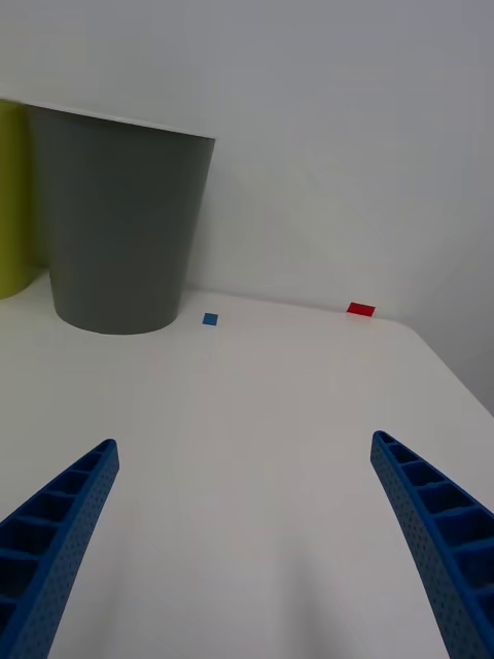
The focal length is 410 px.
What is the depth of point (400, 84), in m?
0.526
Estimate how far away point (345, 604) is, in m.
0.232
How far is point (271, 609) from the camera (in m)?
0.223
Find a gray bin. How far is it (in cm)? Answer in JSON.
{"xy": [118, 224], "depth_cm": 41.1}
